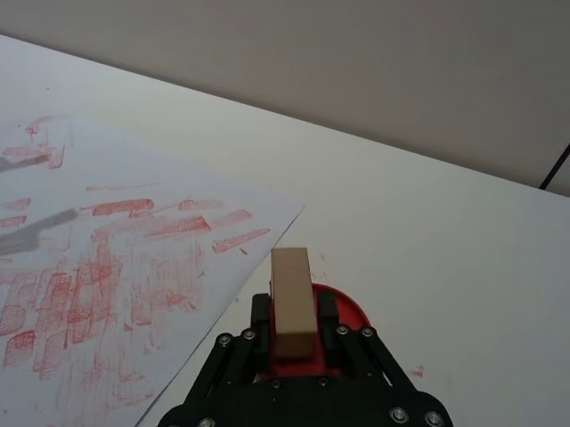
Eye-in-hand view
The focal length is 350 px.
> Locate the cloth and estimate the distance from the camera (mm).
Not in view
